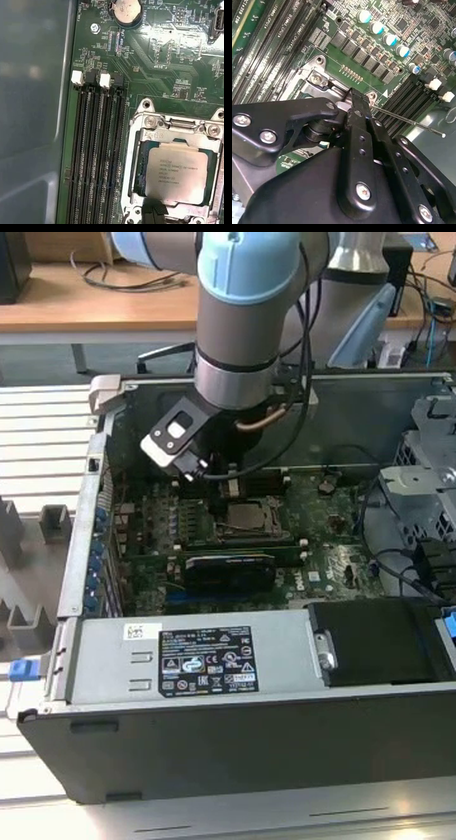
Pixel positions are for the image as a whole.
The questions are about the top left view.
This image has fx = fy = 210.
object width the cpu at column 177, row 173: 4.4cm
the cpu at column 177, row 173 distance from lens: 15.8cm
